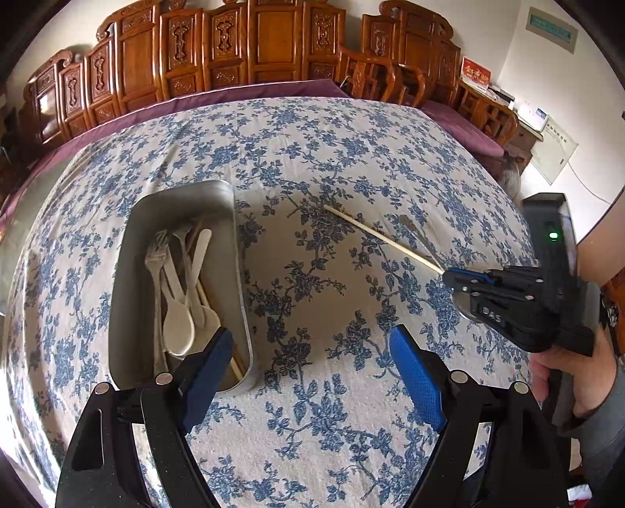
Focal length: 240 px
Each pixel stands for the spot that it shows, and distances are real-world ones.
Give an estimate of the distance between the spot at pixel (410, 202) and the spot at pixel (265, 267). approximately 23.1 centimetres
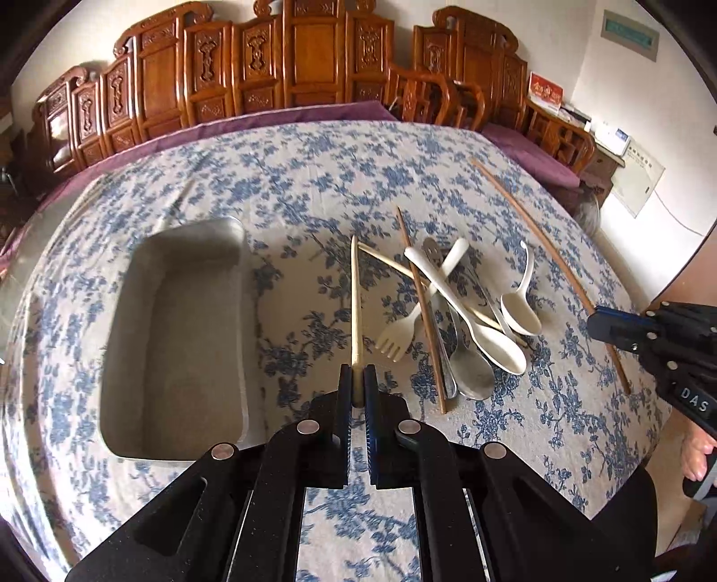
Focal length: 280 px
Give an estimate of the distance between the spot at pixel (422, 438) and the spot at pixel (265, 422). approximately 14.6 centimetres
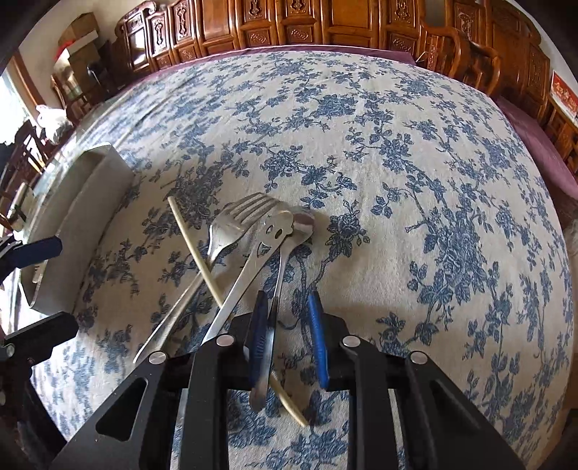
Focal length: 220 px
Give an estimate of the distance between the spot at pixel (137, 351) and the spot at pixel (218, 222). approximately 12.0 centimetres
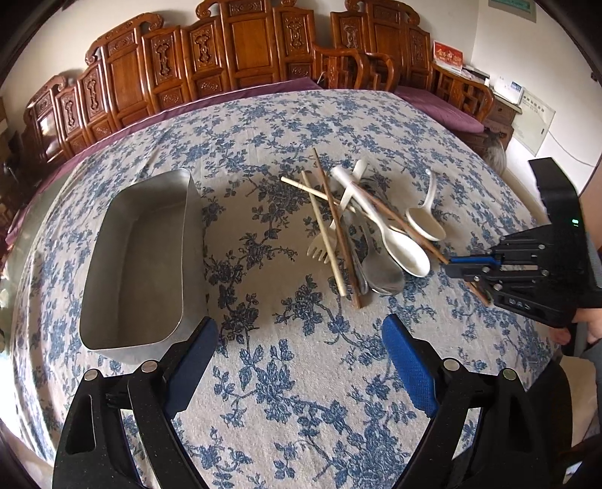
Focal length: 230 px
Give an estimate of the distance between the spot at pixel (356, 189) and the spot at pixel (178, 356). approximately 23.0 centimetres
